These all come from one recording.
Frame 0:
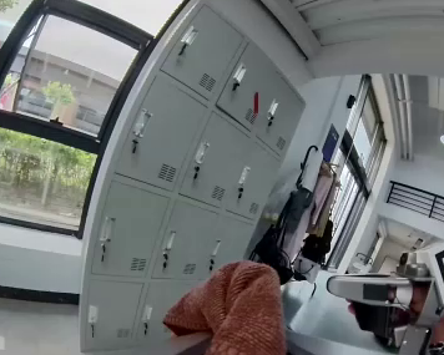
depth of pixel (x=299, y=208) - 154 centimeters
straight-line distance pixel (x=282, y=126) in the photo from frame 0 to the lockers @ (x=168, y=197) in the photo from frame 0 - 82 centimeters
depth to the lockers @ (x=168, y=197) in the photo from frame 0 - 83 centimeters
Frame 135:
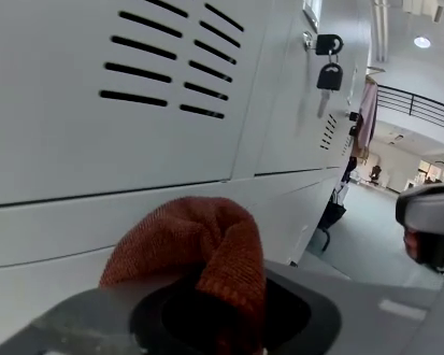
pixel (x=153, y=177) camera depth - 8 centimeters
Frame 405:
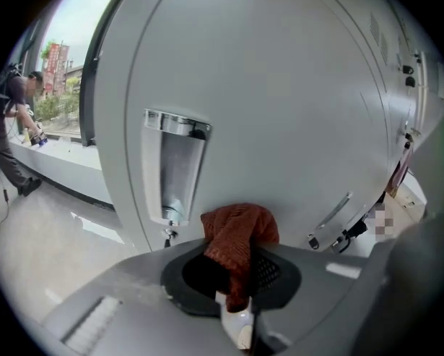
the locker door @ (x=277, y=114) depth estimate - 6 centimeters
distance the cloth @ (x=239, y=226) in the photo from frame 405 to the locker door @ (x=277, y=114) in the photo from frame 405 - 9 centimeters
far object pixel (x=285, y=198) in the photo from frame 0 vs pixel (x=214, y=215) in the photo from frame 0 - pixel (x=285, y=198) in the photo from frame 0
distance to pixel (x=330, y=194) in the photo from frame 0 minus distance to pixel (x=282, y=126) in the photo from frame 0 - 41 centimeters
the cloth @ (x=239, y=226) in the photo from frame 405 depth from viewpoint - 9 centimeters
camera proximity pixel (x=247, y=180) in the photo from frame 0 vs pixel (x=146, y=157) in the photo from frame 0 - pixel (x=146, y=157) in the photo from frame 0
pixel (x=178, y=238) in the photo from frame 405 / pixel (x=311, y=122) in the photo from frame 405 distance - 18 centimeters
